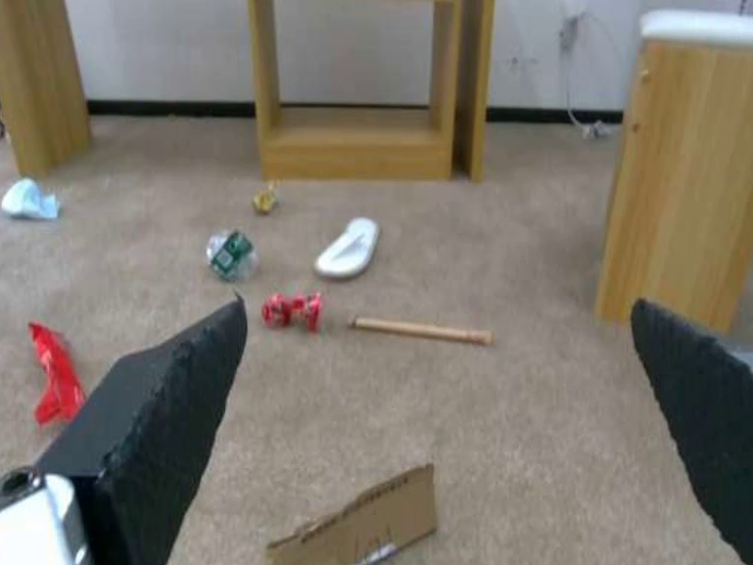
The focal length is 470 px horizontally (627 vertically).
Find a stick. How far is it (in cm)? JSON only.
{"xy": [363, 322], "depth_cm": 88.1}
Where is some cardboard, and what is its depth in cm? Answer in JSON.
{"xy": [311, 562], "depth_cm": 50.4}
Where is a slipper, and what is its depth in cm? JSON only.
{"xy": [348, 257], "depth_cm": 102.5}
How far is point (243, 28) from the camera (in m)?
1.861
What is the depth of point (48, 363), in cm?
71.7
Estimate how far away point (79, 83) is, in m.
1.614
